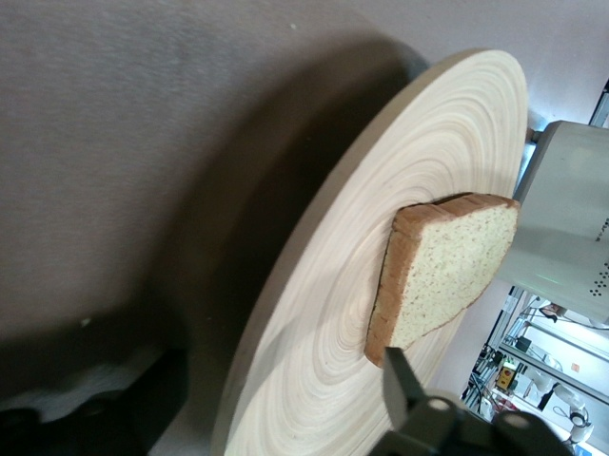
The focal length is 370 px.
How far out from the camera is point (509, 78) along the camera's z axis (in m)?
0.192

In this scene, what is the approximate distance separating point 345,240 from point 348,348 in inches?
3.70

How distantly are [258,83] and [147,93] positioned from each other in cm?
4.0

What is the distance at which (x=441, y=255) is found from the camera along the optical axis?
0.697 ft

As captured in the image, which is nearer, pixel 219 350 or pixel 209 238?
pixel 209 238

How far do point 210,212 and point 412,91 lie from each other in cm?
8.5

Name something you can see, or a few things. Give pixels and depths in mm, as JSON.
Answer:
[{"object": "plate", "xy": [314, 285], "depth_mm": 140}, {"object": "toast", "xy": [447, 266], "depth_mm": 230}]

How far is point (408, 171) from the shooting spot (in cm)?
18.2

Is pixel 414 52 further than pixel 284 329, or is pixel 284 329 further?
pixel 414 52

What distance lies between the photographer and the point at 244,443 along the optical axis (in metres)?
0.143

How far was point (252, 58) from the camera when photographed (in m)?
0.120

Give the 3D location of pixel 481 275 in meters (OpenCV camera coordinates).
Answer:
(0.136, 0.034, 0.287)

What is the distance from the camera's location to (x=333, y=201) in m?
0.120

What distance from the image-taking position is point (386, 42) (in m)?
0.173

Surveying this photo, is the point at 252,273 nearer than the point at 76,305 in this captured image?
No

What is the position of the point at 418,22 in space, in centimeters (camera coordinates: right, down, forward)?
(5.6, -10.7, 18.6)

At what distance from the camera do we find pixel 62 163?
0.295 feet

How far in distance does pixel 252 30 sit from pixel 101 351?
11.4cm
